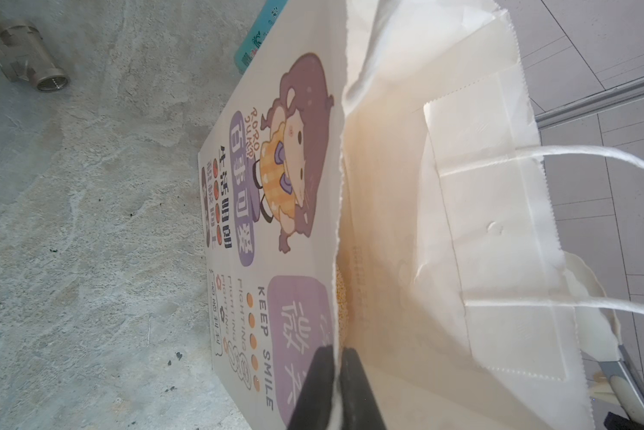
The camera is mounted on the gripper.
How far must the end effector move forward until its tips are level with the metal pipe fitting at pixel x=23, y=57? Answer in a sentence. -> For the fingertips to be even with the metal pipe fitting at pixel x=23, y=57, the arm must advance 19.6 cm.
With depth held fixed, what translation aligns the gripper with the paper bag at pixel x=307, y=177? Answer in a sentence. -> Lining the jaws up with the paper bag at pixel x=307, y=177 requires a translation of 0.9 cm to the left and 4.1 cm up.
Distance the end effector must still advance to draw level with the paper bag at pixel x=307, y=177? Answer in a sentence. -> Measured along the approach axis, the fingertips are short of the paper bag at pixel x=307, y=177 by 4.3 cm.
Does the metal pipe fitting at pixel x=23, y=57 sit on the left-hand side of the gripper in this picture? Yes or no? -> Yes.
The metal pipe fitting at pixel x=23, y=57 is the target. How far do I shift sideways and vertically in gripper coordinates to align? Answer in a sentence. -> The in-plane displacement from the gripper axis to the metal pipe fitting at pixel x=23, y=57 amounts to 25.0 cm to the left and 7.4 cm up.
